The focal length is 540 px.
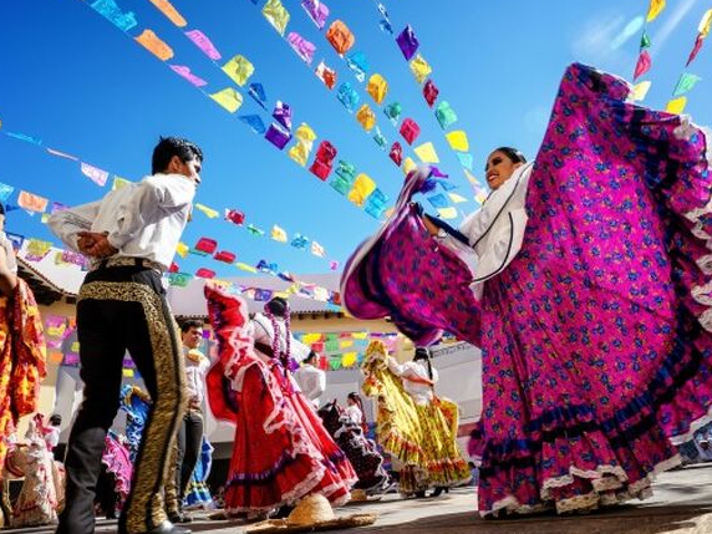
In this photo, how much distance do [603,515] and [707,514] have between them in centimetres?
39

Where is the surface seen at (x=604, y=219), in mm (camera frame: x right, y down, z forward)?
(1098, -209, 2337)

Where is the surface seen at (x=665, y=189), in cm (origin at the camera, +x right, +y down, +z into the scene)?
(135, -34, 230)

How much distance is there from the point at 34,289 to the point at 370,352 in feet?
39.5

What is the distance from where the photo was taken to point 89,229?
2434 millimetres

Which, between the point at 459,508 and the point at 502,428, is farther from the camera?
the point at 459,508

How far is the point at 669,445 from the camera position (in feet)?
6.25

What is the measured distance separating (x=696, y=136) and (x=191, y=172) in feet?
7.23

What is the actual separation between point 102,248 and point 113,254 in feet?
0.16

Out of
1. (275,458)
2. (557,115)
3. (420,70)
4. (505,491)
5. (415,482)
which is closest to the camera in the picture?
(505,491)

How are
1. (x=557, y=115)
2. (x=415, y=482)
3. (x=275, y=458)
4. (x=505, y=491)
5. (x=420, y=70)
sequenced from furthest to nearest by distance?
(x=415, y=482), (x=420, y=70), (x=275, y=458), (x=557, y=115), (x=505, y=491)

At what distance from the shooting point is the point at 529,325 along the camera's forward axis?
235cm

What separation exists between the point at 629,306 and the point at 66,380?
1748cm

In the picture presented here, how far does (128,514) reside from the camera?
6.75ft

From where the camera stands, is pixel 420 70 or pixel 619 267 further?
pixel 420 70

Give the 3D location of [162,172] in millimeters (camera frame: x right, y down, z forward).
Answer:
(-883, -434, 2542)

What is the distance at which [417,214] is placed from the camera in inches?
112

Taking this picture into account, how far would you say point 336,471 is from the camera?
332 centimetres

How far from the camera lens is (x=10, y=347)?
2.59 m

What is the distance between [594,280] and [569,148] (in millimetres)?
638

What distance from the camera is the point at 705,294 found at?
2.08 m

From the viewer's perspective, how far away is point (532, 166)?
2557 millimetres
